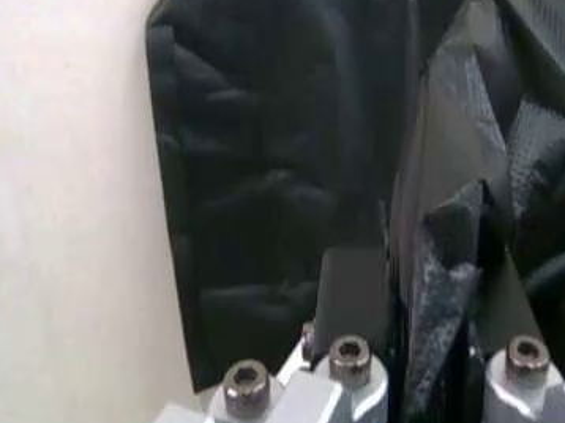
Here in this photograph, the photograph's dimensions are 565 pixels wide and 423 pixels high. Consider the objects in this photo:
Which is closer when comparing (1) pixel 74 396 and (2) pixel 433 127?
(2) pixel 433 127

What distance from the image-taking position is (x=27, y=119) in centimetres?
41.4

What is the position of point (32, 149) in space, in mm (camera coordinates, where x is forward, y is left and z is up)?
(421, 185, 35)

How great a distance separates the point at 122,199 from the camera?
447 mm

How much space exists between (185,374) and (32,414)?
133 mm

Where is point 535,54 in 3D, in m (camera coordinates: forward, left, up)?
(0.119, -0.063, 0.029)

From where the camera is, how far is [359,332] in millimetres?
92

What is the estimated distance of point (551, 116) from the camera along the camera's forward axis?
0.382 feet

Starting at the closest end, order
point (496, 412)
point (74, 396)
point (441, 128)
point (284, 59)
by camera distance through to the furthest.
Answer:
point (496, 412)
point (441, 128)
point (284, 59)
point (74, 396)

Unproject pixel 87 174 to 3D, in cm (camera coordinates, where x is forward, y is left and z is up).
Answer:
(43.5, 15.1, 2.1)

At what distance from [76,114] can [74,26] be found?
0.163 feet

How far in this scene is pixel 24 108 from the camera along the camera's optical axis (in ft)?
1.35

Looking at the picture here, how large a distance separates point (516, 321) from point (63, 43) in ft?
1.26

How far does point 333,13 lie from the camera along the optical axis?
0.37 meters

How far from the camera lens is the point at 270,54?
38.0 centimetres

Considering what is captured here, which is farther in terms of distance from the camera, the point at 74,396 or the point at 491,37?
the point at 74,396

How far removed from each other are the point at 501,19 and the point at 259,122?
0.28 m

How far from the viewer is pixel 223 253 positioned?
42.3cm

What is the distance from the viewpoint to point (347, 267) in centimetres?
11.1

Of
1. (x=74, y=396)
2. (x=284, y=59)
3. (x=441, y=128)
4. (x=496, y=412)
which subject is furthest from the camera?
(x=74, y=396)

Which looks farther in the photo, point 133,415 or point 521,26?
point 133,415

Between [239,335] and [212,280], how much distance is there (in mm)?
42

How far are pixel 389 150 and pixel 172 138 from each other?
0.17m
